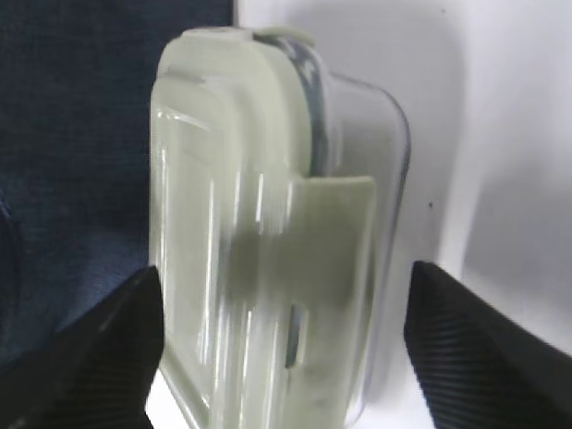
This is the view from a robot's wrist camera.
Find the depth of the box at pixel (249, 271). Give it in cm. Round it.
12 cm
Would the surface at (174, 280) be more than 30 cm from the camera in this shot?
no
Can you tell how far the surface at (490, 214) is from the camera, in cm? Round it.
13 cm
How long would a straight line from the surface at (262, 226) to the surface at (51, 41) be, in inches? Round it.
6 in
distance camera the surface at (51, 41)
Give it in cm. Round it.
20 cm
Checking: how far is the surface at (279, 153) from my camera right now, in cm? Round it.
11 cm
